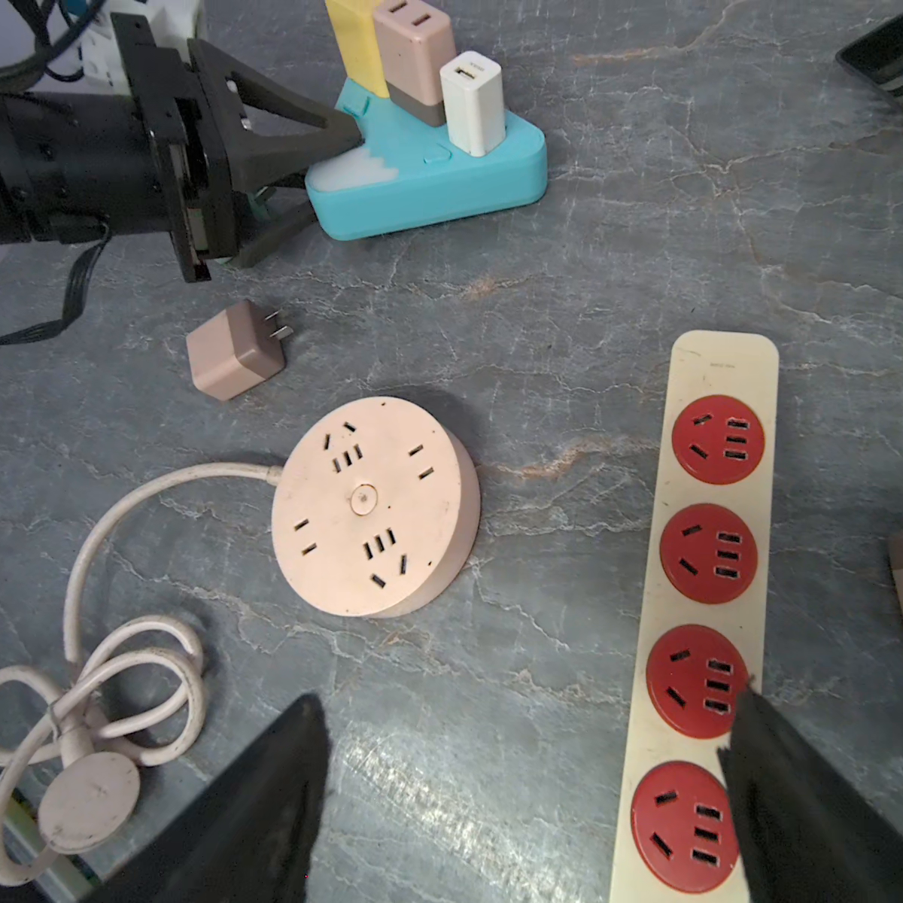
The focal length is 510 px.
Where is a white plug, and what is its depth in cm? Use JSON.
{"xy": [472, 102], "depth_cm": 25.1}
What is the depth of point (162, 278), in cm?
35.7
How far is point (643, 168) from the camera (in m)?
0.300
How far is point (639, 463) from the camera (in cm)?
24.9
